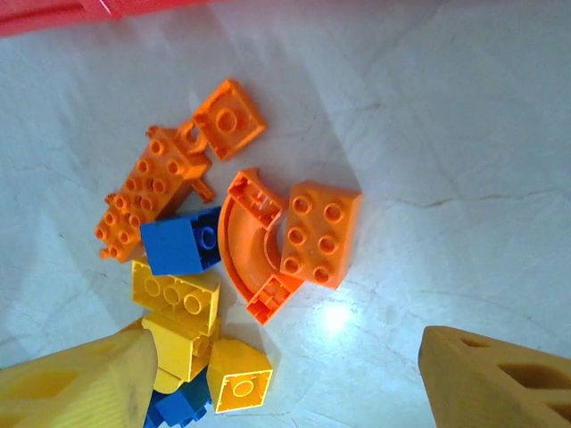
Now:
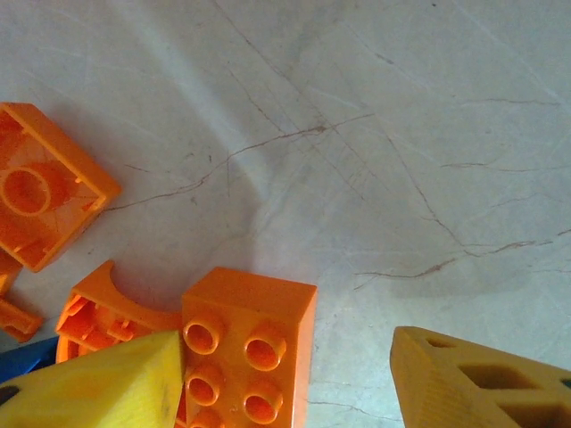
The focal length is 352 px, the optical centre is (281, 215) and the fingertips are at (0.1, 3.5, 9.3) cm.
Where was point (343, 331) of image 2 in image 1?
[374, 235]
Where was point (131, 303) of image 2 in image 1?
[264, 185]
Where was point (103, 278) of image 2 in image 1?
[253, 172]
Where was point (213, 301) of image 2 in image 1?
[308, 189]
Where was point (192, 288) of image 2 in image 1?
[296, 184]
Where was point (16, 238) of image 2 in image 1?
[215, 143]
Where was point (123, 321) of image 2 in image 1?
[258, 193]
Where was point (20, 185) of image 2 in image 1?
[223, 118]
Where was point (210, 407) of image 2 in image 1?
[299, 248]
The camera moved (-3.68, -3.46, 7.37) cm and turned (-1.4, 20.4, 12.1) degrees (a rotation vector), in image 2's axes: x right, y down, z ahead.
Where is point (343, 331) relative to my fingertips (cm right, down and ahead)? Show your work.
Match in image 1: (374, 235)
Lens distortion: small
Corrected for the turn = (374, 235) rotated by (1.4, -20.4, -12.1) degrees = (249, 220)
Disparity in y = 220 - 331 = -111 px
Pixels from centre = 220 - 215 = 5 px
Depth = (focal length * move down - pixels from centre * move ahead) / disparity = (352 * (-3.46) - 5 * 7.37) / (-111) = (-1217.92 - 36.85) / (-111) = -1254.77 / (-111) = 11.3 cm
Right of the camera = (x - centre x) * depth / focal length = (343 - 281) * 11.3 / 352 = 2.0 cm
Down from the camera = (y - centre y) * depth / focal length = (331 - 215) * 11.3 / 352 = 3.7 cm
Offset = (right, down, depth) - fingertips = (2.0, 3.7, 11.3) - (0.1, 3.5, 9.3) = (1.9, 0.2, 2.0) cm
Between the fingers? no
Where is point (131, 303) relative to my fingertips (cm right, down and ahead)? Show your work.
Match in image 1: (264, 185)
Lens distortion: small
Corrected for the turn = (264, 185) rotated by (1.4, -20.4, -12.1) degrees = (123, 192)
Disparity in y = 192 - 303 = -111 px
Pixels from centre = 192 - 215 = -23 px
Depth = (focal length * move down - pixels from centre * move ahead) / disparity = (352 * (-3.46) - (-23) * 7.37) / (-111) = (-1217.92 - (-169.51)) / (-111) = -1048.41 / (-111) = 9.4 cm
Right of the camera = (x - centre x) * depth / focal length = (131 - 281) * 9.4 / 352 = -4.0 cm
Down from the camera = (y - centre y) * depth / focal length = (303 - 215) * 9.4 / 352 = 2.4 cm
Offset = (right, down, depth) - fingertips = (-4.0, 2.4, 9.4) - (0.1, 3.5, 9.3) = (-4.1, -1.1, 0.1) cm
Between the fingers? maybe
